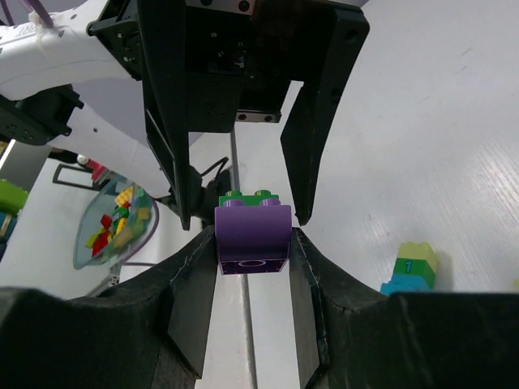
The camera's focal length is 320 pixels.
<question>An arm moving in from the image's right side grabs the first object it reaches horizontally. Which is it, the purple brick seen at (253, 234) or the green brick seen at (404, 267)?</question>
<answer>the green brick</answer>
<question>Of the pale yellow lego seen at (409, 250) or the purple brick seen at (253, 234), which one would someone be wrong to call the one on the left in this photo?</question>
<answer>the pale yellow lego</answer>
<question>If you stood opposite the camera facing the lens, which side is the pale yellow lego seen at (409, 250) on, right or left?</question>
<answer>left</answer>
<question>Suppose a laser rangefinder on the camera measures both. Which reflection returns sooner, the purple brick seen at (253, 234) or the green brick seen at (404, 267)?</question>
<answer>the purple brick</answer>
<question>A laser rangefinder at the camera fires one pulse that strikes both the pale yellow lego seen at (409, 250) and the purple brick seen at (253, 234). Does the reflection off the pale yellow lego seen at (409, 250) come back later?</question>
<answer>yes</answer>
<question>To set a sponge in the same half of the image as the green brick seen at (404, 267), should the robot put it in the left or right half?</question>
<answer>right</answer>
